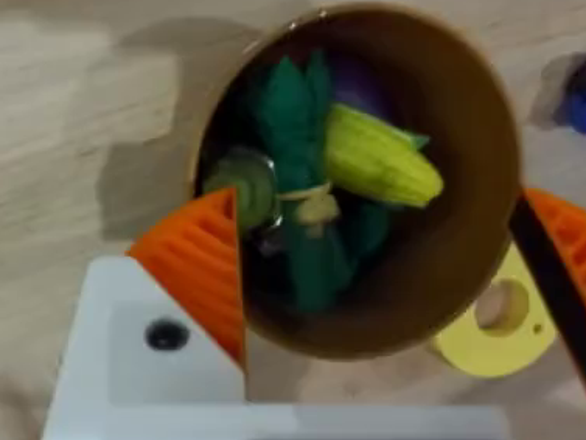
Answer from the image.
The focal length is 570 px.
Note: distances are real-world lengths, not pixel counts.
Between point <95, 142> and point <11, 209>, the distance is 0.055 m.
The real-world distance between point <488, 350> and point <362, 381> is approximately 0.077 m.
The range from the camera to point <11, 209> is 0.277 m.
Point <541, 128> sits 0.359 m from the camera.
From the lens, point <362, 381> is about 0.342 m away.
Relative to the camera, point <488, 350> sits at a depth of 0.348 m.
